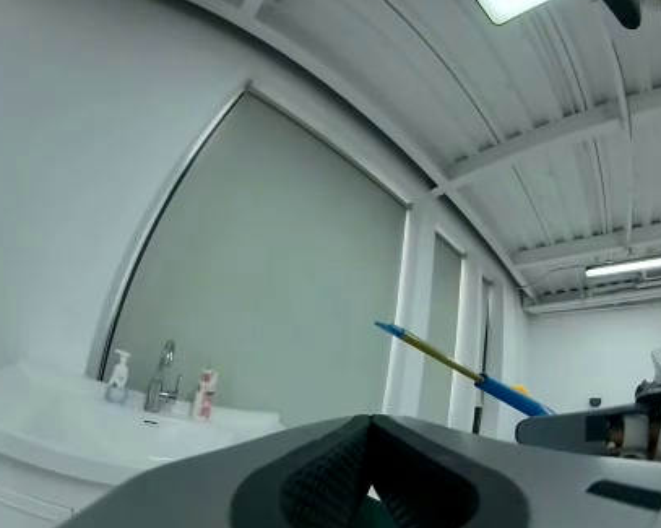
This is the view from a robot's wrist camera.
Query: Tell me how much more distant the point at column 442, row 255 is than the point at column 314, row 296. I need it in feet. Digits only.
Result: 2.9
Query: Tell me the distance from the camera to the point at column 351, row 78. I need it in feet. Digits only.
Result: 4.8
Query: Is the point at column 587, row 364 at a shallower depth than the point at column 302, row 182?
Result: no
